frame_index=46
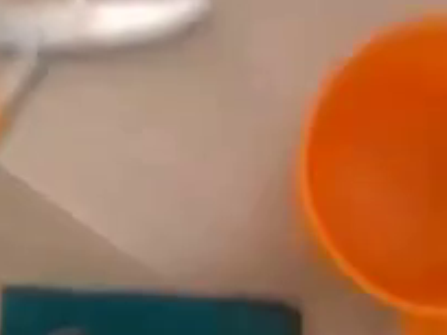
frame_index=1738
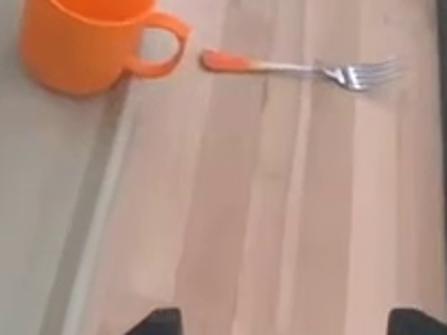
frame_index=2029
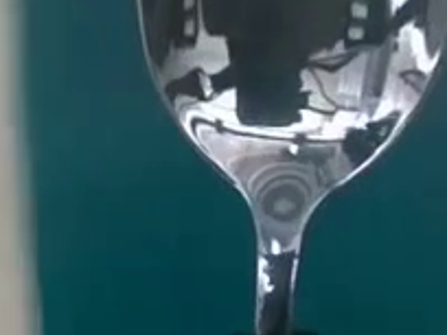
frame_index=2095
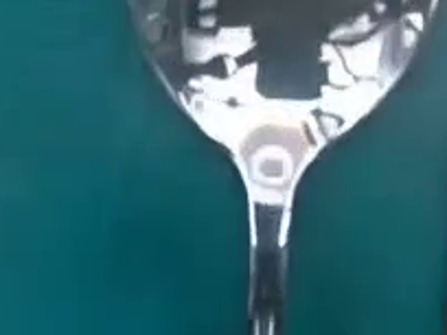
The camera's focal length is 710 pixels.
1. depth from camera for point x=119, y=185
Estimated at 10.3 centimetres.
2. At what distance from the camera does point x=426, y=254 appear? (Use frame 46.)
Depth: 28.4 centimetres.
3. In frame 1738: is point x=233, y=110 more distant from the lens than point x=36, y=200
yes
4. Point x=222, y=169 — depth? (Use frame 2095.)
Roughly 10.2 centimetres from the viewpoint.
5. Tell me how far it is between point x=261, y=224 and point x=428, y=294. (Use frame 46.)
I'd say 7.1 centimetres.
